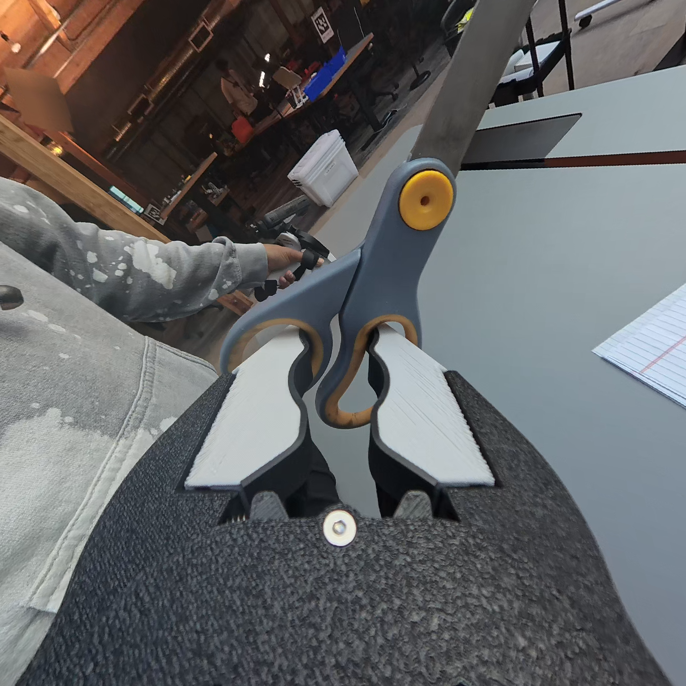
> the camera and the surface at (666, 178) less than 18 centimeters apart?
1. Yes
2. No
2.
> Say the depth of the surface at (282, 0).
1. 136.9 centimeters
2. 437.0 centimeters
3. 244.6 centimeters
2.
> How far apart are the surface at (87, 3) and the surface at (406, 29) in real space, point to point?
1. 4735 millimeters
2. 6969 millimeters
1.
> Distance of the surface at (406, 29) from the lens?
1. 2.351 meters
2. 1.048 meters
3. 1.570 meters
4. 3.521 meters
4.
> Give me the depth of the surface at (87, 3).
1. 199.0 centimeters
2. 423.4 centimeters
2.
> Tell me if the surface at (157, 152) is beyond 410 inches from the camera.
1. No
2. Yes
1.
